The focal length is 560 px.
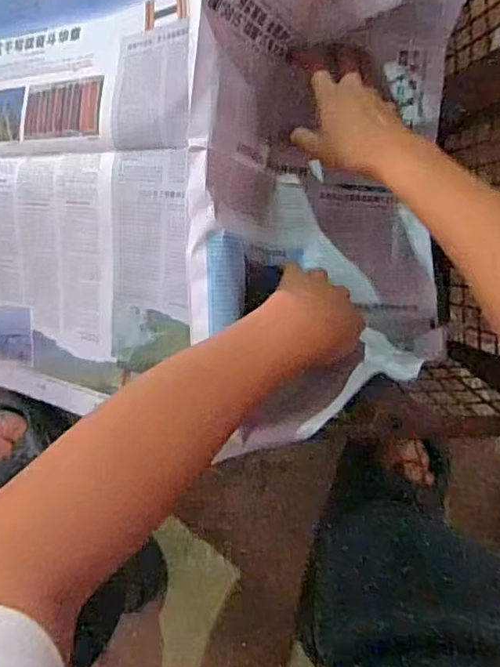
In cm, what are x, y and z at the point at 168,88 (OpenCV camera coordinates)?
(-7.4, -22.1, 46.6)

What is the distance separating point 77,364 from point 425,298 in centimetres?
38.1

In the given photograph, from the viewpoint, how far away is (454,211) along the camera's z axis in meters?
0.440

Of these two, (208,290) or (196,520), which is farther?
(196,520)

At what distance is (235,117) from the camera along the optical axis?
1.569 feet

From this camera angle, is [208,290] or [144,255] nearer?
[208,290]

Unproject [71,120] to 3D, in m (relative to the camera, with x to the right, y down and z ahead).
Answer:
(-0.181, -0.217, 0.520)

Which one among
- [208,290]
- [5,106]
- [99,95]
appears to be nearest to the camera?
[208,290]

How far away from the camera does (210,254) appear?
0.450 meters

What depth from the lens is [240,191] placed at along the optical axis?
516mm

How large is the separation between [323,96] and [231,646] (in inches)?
25.32

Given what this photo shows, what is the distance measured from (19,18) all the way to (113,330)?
358 mm

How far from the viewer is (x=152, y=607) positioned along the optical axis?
745mm

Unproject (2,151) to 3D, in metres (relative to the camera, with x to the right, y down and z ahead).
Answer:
(-0.271, -0.200, 0.560)

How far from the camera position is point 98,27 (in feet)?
1.632

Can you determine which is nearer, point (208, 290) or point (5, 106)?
point (208, 290)

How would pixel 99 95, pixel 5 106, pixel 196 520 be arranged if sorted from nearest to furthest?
pixel 99 95 → pixel 5 106 → pixel 196 520

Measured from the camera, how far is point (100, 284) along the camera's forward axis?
1.813 ft

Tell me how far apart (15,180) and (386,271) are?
0.419 m

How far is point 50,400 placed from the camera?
616mm

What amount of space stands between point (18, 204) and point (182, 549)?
0.458 m

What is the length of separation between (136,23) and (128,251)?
8.46 inches

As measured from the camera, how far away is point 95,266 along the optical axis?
55.0 cm
